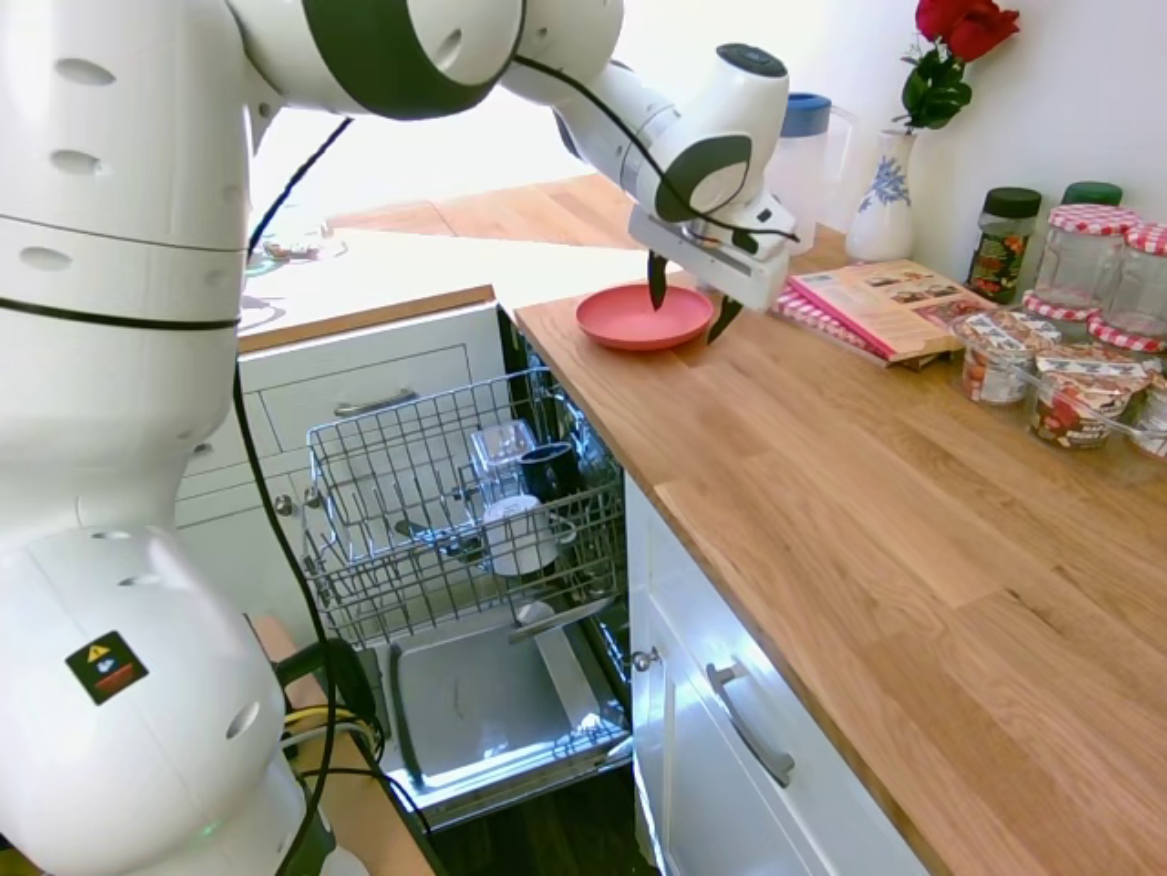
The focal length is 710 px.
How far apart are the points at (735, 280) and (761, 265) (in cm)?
4.9
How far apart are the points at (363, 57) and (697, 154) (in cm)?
39.8
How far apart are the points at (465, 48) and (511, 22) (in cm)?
2.5
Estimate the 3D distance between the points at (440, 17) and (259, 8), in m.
0.08
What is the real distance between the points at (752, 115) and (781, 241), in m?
0.14
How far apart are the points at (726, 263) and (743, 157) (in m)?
0.16
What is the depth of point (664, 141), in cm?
62.0
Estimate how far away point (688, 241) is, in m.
0.81
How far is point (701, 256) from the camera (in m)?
0.81
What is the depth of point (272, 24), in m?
0.29
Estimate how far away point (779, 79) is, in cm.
63.2
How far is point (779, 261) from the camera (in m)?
0.76
